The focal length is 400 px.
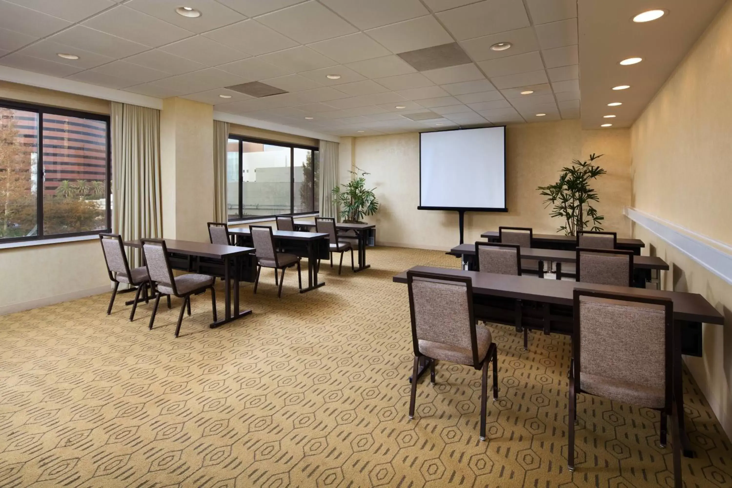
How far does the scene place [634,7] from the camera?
2.32 meters

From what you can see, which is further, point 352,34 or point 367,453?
point 352,34

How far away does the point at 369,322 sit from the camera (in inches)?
174

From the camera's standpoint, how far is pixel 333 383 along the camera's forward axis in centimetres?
300

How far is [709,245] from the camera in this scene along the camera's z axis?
2.60 metres

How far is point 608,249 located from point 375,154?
725 cm

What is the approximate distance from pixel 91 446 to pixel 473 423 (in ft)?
7.35

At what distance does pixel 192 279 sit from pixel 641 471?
407cm

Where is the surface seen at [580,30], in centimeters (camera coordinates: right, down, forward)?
(146, -146, 270)

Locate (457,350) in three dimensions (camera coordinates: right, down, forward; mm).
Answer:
(554, 647, 2395)

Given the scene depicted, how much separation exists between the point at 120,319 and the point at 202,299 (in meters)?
1.01

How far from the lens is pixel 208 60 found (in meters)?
4.28

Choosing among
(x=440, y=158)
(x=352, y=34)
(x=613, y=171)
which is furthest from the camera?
(x=440, y=158)

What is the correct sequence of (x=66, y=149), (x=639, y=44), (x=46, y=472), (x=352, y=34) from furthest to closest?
(x=66, y=149), (x=352, y=34), (x=639, y=44), (x=46, y=472)

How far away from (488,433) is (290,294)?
3711mm

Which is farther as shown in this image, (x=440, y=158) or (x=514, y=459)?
(x=440, y=158)

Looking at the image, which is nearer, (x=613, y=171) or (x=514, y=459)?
(x=514, y=459)

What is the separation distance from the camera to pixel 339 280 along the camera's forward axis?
652cm

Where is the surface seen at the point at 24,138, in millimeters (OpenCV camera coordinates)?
(-4189, -1288, 4852)

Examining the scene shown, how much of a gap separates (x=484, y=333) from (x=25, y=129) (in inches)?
229

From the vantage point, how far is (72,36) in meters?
3.62

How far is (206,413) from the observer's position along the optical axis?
2588mm

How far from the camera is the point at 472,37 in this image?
366 centimetres
